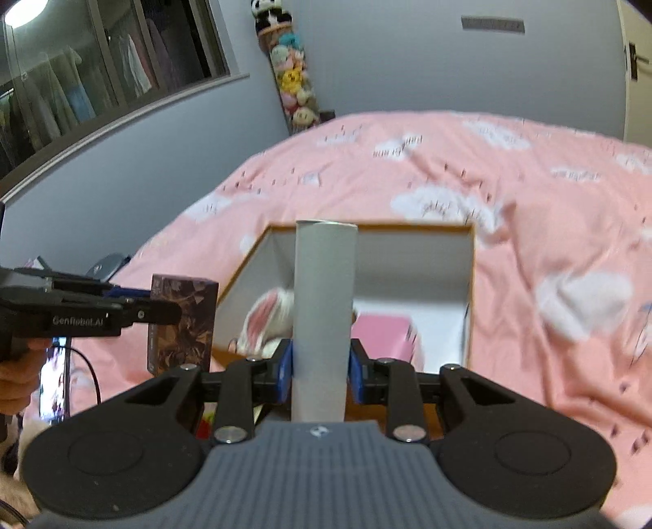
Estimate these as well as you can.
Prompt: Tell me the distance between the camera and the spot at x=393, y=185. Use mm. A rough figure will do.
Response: 647 mm.

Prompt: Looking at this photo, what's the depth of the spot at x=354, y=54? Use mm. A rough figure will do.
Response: 1668 mm.

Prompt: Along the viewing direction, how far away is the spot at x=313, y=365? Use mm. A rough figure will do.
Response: 123 mm.

